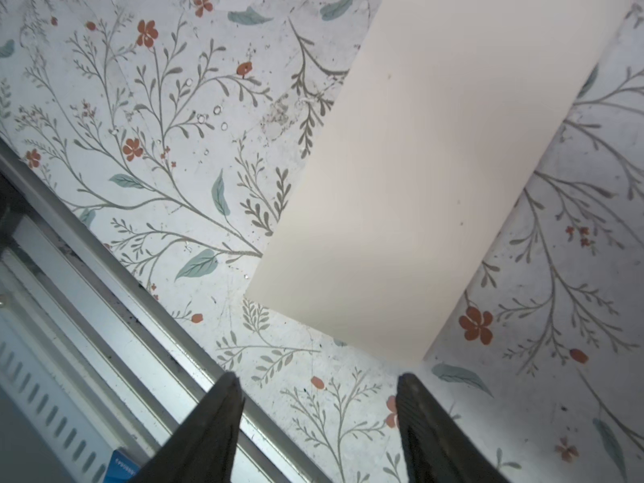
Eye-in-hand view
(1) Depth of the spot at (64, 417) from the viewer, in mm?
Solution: 197 millimeters
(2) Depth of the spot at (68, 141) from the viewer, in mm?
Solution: 201 millimeters
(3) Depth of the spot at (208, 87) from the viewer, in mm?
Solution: 178 millimeters
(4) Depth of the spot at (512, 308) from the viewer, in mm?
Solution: 144 millimeters
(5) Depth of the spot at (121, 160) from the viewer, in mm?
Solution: 192 millimeters
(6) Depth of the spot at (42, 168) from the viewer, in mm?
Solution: 206 millimeters
